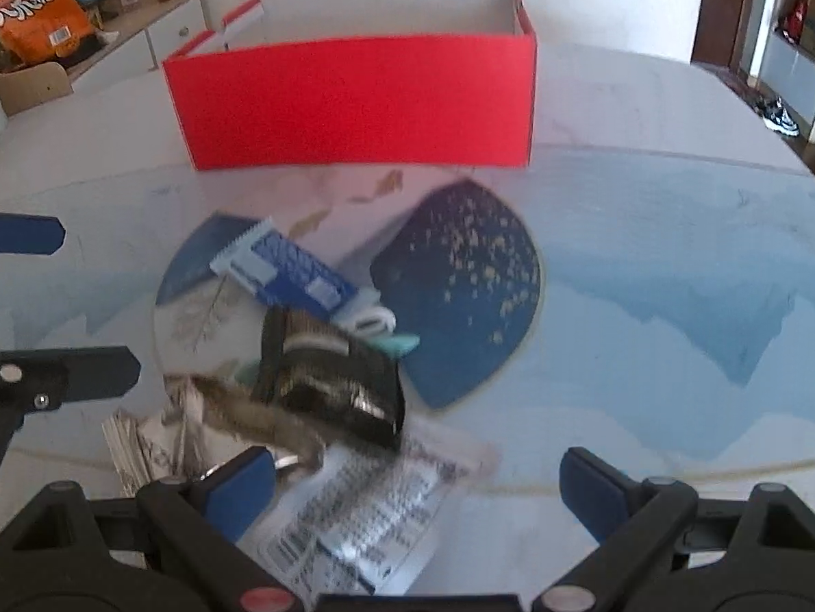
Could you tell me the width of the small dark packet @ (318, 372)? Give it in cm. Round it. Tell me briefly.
Roughly 4 cm.
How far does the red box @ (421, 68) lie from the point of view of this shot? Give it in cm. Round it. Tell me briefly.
31 cm from the camera.
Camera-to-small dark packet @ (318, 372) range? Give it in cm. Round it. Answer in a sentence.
I'd estimate 20 cm.
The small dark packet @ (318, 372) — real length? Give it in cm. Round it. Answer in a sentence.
It's 7 cm long.
